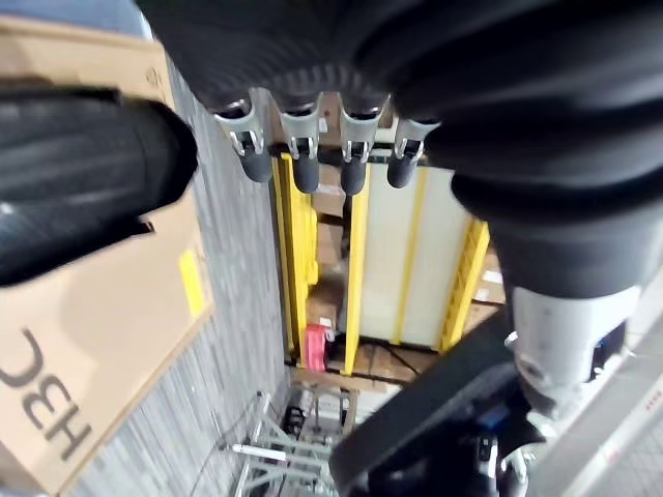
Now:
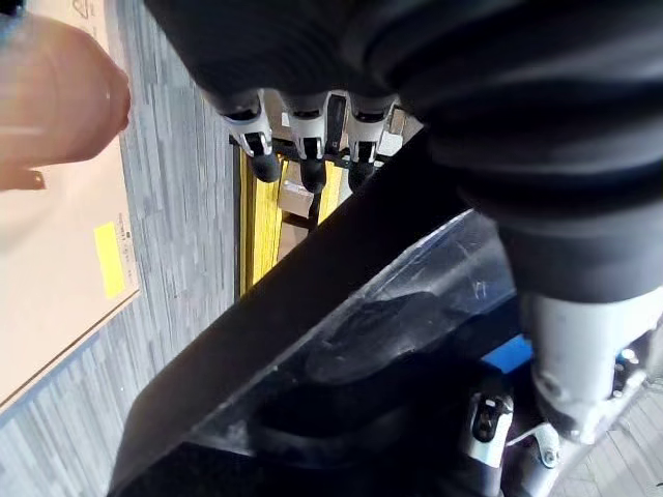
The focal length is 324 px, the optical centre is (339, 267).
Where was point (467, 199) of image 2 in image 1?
on the gripper
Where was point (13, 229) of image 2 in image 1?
[128, 273]
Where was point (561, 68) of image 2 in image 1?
on the gripper
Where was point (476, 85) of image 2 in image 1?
on the gripper
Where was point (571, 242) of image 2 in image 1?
on the gripper
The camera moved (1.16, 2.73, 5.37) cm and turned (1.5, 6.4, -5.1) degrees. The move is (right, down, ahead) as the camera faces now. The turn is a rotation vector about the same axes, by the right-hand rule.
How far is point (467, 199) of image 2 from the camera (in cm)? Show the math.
Same point in image 1: it moves with the camera, so can't triangulate
Depth ≈ 6.9 cm
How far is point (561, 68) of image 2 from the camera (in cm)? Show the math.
Same point in image 1: it moves with the camera, so can't triangulate
Depth ≈ 4.2 cm
